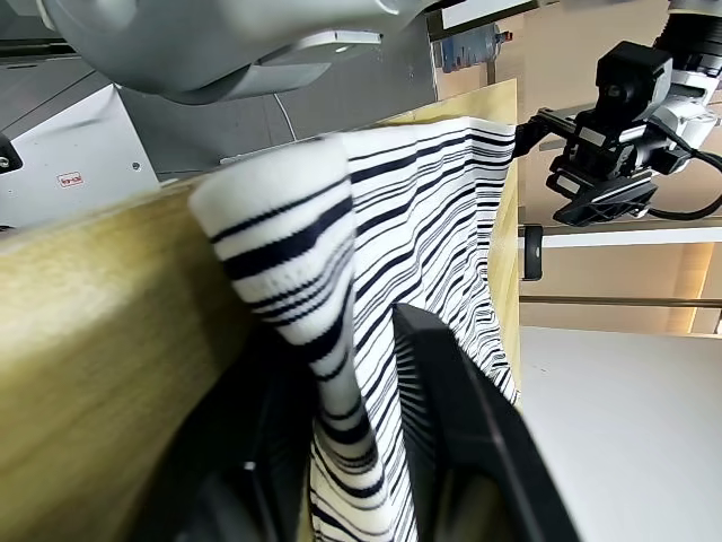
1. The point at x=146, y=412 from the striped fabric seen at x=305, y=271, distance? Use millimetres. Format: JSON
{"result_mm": 39}
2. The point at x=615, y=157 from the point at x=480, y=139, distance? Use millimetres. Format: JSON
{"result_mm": 127}
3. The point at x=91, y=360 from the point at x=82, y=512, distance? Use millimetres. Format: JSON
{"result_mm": 25}
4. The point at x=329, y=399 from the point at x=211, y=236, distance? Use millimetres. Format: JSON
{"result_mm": 39}
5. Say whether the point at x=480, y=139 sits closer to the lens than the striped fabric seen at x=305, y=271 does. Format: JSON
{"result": false}
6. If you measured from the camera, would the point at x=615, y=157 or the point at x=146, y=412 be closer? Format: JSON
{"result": "point at x=146, y=412"}
